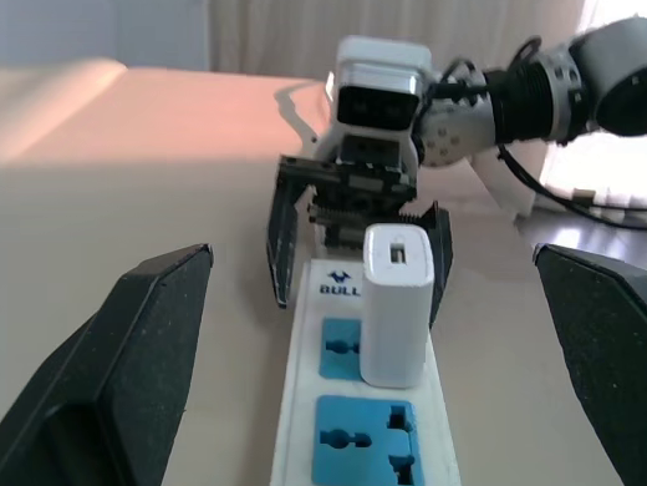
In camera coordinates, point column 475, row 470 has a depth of 194 mm.
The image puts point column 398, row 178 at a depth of 274 mm.
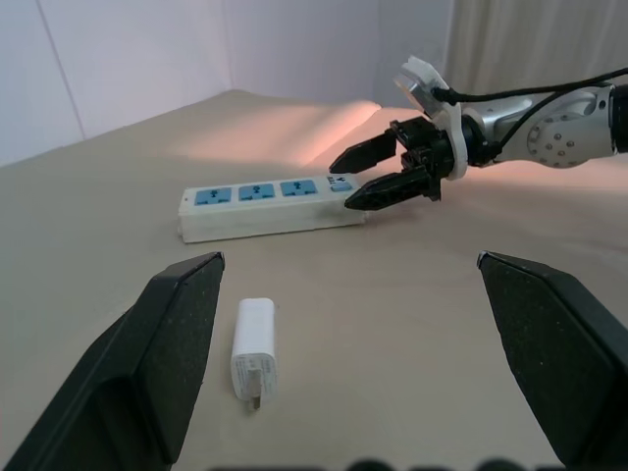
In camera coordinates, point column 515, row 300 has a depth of 85 mm.
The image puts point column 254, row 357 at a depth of 209 mm.
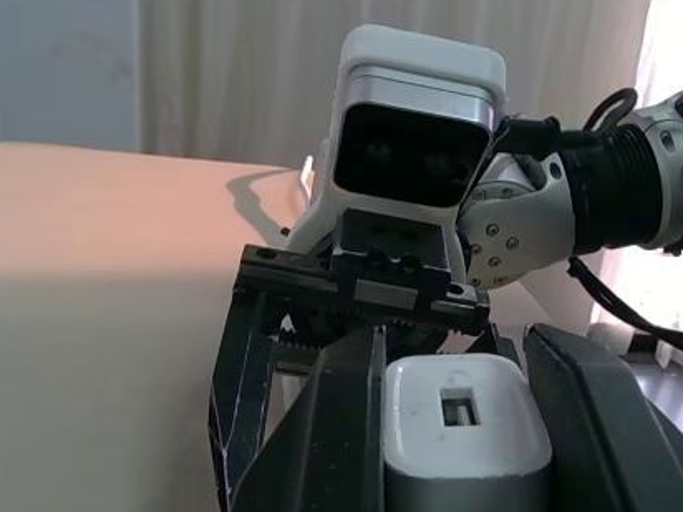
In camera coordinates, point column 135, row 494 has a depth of 198 mm.
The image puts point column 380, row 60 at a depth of 179 mm.
